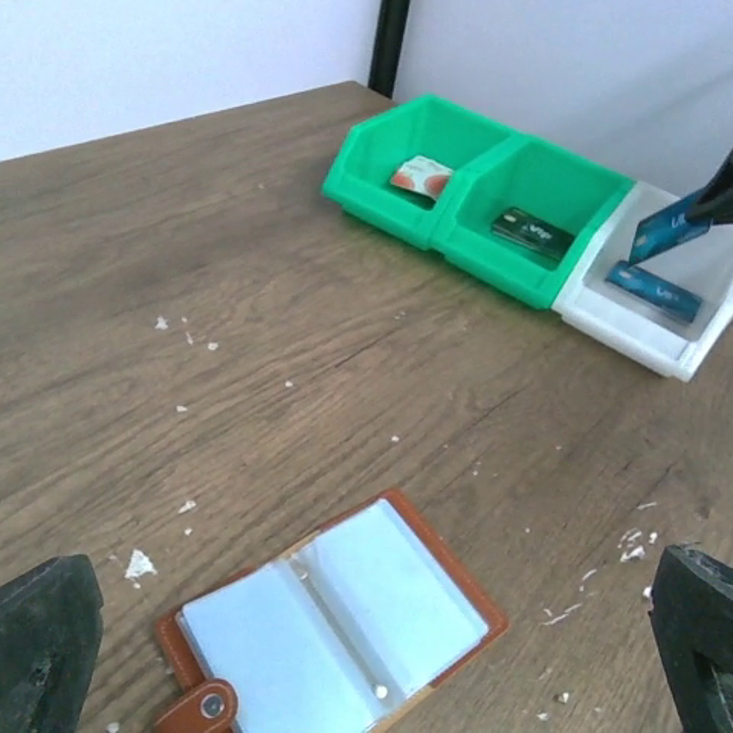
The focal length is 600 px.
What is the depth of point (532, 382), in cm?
46.9
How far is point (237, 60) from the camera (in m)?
0.697
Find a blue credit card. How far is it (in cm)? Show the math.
Location: (663, 229)
Edges: (658, 212), (673, 247)
Span in the image = √((673 − 658)² + (247 − 212)²) = 38 px
True span ≈ 3.4 cm
Depth = focal length × true span / span in the image = 600 × 3.4 / 38 = 53.7 cm
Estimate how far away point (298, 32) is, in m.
0.738
